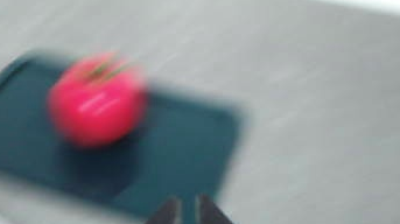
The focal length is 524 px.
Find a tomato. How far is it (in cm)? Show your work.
Position in the image: (94, 102)
Opposite edges: (66, 70), (128, 133)
Apparent size = sqrt((128 - 66)**2 + (133 - 70)**2) = 88 px
Actual size ~ 8.1 cm
Distance from the camera = focal length * actual size / apparent size = 524 * 8.1 / 88 = 48.2 cm
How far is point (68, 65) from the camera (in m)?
0.580
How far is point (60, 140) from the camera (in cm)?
49.6
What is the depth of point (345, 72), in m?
0.605
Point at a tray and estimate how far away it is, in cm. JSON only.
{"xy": [176, 148], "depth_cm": 49.7}
